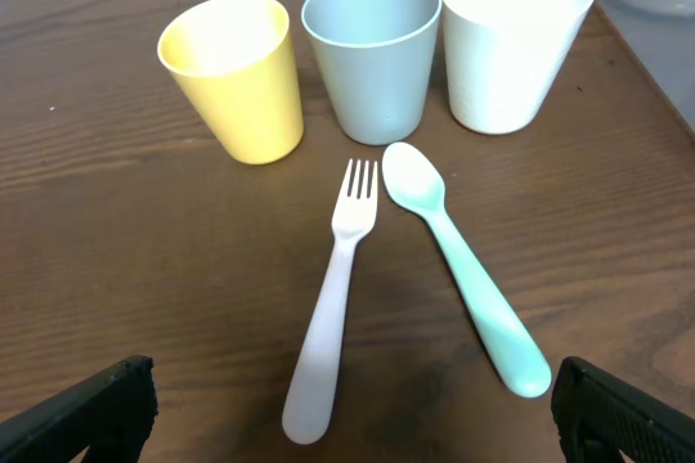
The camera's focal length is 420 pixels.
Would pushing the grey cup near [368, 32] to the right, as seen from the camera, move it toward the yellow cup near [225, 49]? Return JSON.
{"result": "no"}
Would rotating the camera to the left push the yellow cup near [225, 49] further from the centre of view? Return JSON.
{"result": "no"}
